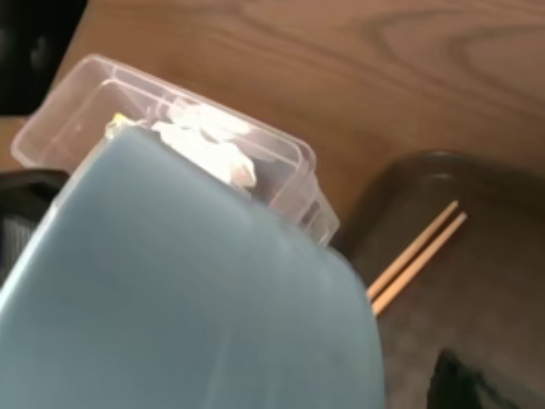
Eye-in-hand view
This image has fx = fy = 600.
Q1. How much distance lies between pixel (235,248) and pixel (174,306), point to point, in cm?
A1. About 1.5 cm apart.

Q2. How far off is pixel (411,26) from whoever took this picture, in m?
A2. Maybe 0.557 m.

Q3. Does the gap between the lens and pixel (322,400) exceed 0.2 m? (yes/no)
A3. No.

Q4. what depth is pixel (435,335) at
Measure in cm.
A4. That's 40.6 cm.

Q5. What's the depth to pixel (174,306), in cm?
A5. Roughly 7.5 cm.

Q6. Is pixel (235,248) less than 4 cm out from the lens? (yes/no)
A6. No.

